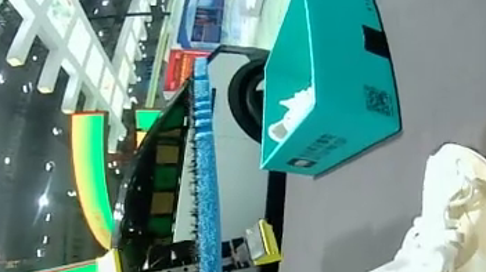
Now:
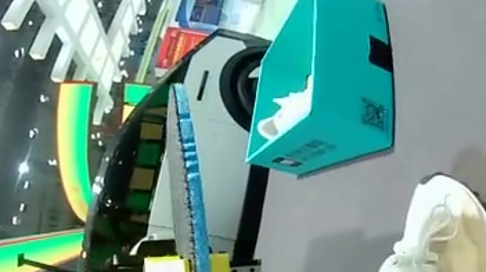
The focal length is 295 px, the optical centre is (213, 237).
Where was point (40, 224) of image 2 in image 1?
[65, 255]
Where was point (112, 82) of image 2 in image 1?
[123, 109]
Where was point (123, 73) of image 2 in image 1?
[133, 100]
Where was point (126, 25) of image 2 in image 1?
[130, 52]
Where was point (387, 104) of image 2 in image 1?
[389, 89]
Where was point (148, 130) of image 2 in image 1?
[164, 153]
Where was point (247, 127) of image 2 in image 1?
[259, 138]
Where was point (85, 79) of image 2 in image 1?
[95, 109]
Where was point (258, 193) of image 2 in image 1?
[278, 202]
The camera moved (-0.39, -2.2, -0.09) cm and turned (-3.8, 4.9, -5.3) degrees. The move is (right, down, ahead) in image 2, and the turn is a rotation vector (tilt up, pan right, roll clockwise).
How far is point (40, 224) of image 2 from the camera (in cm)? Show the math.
Same point in image 1: (65, 255)
Lens distortion: too large to triangulate
Estimated depth ≈ 576.3 cm
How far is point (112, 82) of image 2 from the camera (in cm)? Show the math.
Same point in image 1: (123, 109)
Lens distortion: too large to triangulate
Estimated depth ≈ 577.3 cm
